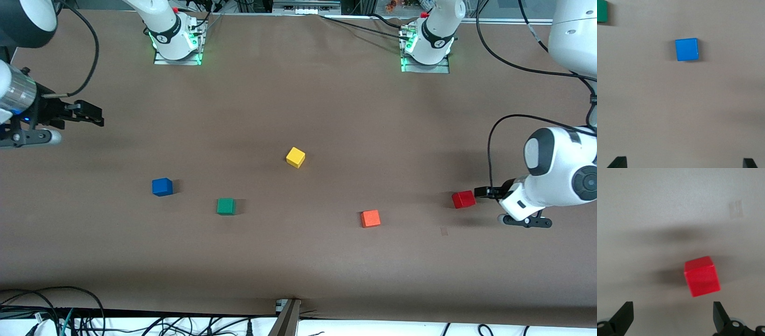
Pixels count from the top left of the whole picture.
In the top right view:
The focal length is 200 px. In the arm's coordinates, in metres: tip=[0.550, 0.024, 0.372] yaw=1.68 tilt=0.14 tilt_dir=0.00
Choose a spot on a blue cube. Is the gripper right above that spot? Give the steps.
Blue cube: pixel (687, 49)
Spot straight below the gripper: (696, 77)
Error right in the picture: about -0.020 m
Error up in the picture: about 0.076 m
Picture right, in the arm's axes = (cos(yaw), sin(yaw)) = (cos(1.68), sin(1.68)) = (-0.109, 0.994)
Picture up, in the arm's axes = (-sin(yaw), cos(yaw)) = (-0.994, -0.109)
Move = error right * picture right + error up * picture up = -0.020 * (-0.109, 0.994) + 0.076 * (-0.994, -0.109) = (-0.073, -0.028) m
Goal = tip + move = (0.550, 0.024) + (-0.073, -0.028) = (0.477, -0.004) m
Length of the move = sqrt((-0.073)^2 + (-0.028)^2) = 0.078 m
Lined up (within 0.02 m)? 0.078 >= 0.02, so no
